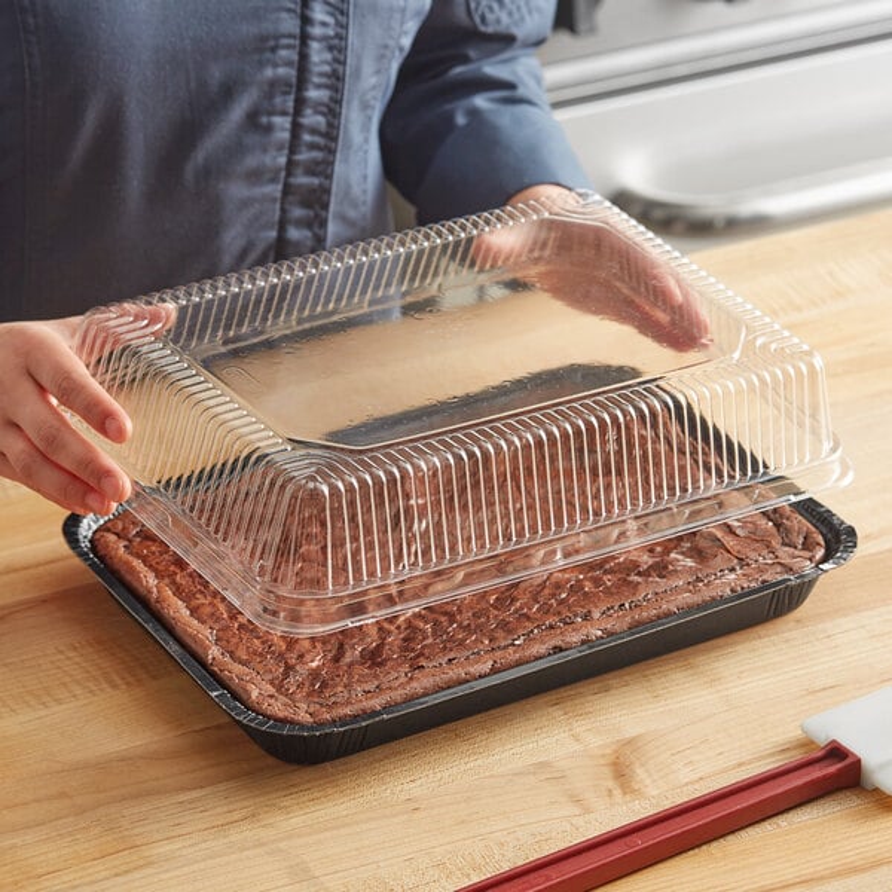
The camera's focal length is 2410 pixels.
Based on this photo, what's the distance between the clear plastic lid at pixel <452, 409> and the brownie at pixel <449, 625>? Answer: 109 millimeters
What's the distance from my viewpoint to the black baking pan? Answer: 1095 millimeters
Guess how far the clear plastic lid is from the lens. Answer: 1165 millimeters
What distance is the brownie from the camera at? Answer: 1126 millimeters
